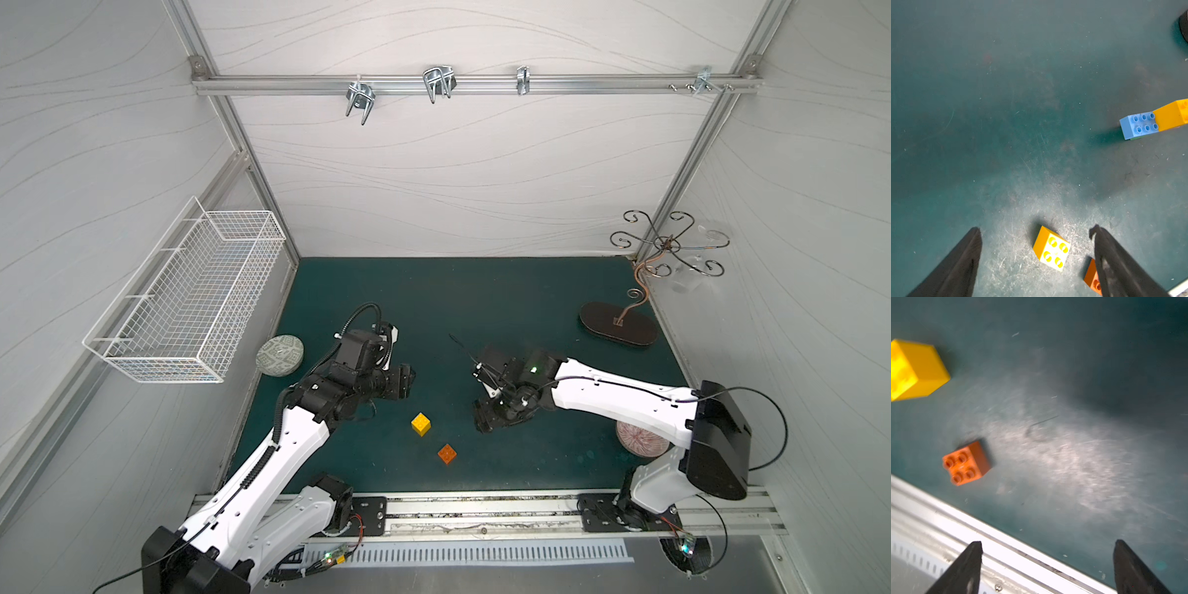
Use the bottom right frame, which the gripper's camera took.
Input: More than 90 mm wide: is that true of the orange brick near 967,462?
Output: no
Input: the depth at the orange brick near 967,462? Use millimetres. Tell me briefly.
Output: The orange brick near 967,462 sits about 190 mm away.
